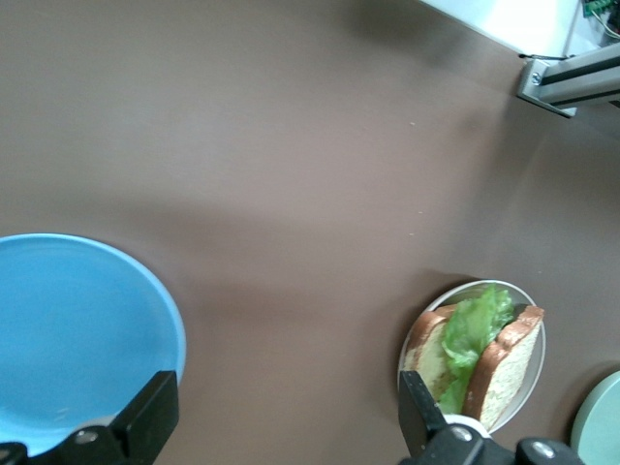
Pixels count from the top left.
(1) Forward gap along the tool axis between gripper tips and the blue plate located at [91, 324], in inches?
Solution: Roughly 6.0 in.
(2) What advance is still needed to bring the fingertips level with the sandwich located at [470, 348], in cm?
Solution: 21.8 cm from the fingertips.
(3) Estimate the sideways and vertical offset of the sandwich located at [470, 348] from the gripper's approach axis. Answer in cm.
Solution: The in-plane displacement from the gripper axis to the sandwich located at [470, 348] amounts to 17.3 cm right and 7.3 cm down.
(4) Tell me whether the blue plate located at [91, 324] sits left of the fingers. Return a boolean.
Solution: true
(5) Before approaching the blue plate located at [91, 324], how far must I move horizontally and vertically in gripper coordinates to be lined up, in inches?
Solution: It's 7.1 in left and 1.0 in down in the gripper's frame.
